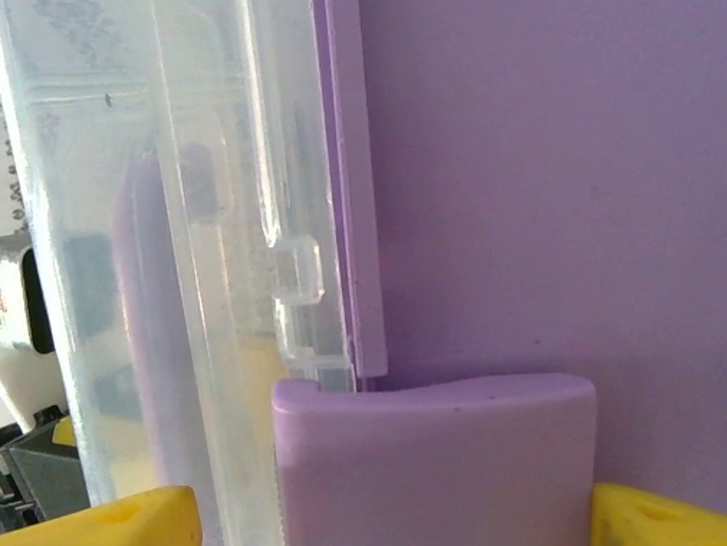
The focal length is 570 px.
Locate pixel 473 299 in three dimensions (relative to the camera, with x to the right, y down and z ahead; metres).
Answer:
(0.016, 0.004, 0.082)

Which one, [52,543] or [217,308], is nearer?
[52,543]

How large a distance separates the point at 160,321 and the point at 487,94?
6.2 centimetres

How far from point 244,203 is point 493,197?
37 mm

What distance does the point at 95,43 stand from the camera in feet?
0.292

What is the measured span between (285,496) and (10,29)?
0.082 meters

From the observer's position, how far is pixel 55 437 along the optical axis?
0.590ft

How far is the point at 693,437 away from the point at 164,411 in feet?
0.288

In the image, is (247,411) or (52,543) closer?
(52,543)

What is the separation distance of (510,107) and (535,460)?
0.049 metres

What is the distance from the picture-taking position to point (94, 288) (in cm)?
9.5

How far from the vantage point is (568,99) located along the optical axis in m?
0.078

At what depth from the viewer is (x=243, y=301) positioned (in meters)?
0.090

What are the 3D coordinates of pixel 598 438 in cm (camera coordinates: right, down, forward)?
(3.7, 2.6, 8.6)

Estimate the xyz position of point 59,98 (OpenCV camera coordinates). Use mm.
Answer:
(-48, -28, 92)

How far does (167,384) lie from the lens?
97mm

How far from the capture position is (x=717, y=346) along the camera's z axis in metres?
0.085

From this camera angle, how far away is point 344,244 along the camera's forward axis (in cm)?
7.7

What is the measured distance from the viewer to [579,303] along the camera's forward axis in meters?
0.083
